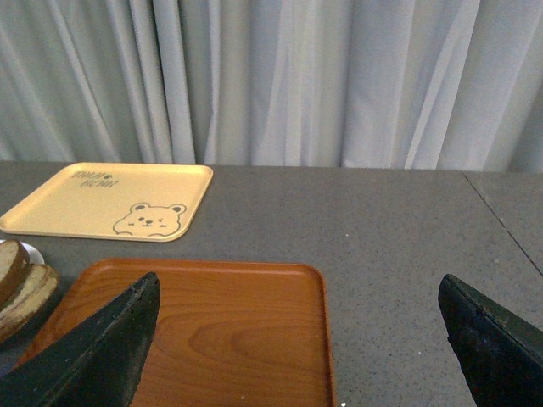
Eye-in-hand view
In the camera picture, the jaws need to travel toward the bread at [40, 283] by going down.
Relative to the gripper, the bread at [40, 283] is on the left.
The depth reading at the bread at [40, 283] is 34.7 centimeters.
